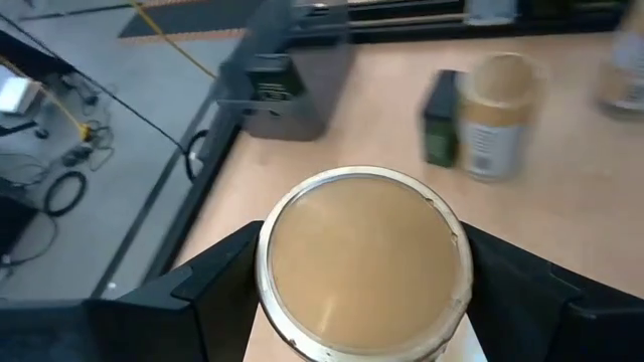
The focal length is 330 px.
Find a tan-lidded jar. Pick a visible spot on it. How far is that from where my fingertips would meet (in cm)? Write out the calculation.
Where the fingertips would meet: at (355, 241), depth ≈ 11.0 cm
Tan-lidded jar: at (363, 256), depth ≈ 8.7 cm
Ahead = object depth - fingertip depth = 8.7 - 11.0 = -2.3 cm
Right of the fingertips ≈ 0.0 cm
Down from the fingertips ≈ 0.0 cm
Total distance = sqrt(ahead^2 + right^2 + down^2) = sqrt((-2.3)^2 + 0.0^2 + 0.0^2) = 2.3 cm
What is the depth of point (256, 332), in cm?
31.9
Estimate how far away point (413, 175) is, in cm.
35.6
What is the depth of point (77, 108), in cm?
238.7
